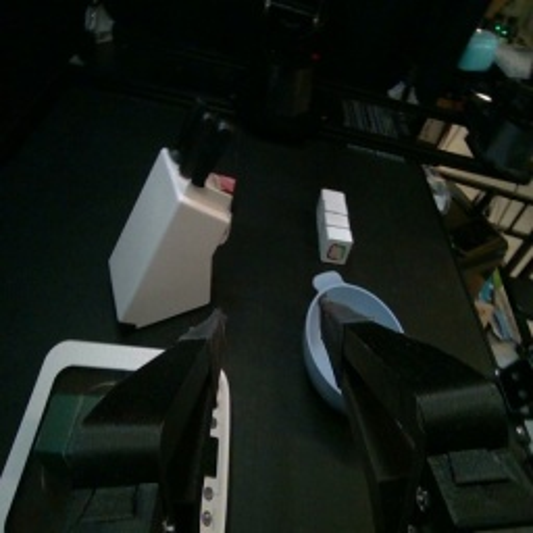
Q: Planning a pinch grasp: is the knife block narrower than the 8 cm finger gap?
A) No
B) Yes
A: A
Q: Quick one: depth of the knife block?
A) 33.4 cm
B) 17.4 cm
A: A
